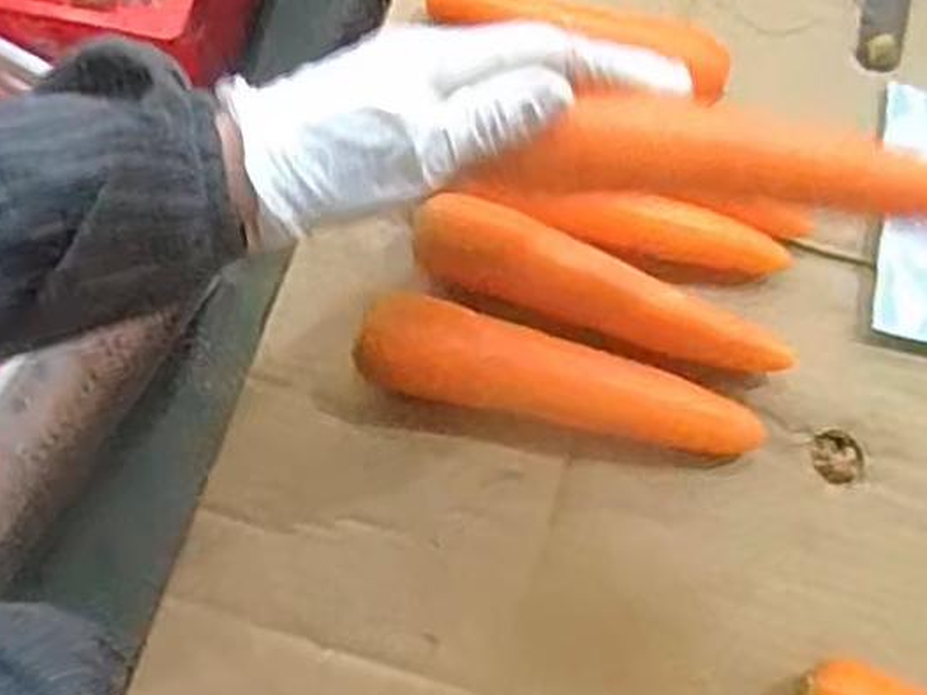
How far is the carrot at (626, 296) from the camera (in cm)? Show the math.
Opposite edges: (412, 227), (792, 354)
True size: about 18.3 cm
Size in pixels = sqrt((792 - 412)^2 + (354 - 227)^2) = 401 px
Focal length: about 1030 px
Distance = focal length * true size / size in pixels = 1030 * 18.3 / 401 = 47.0 cm
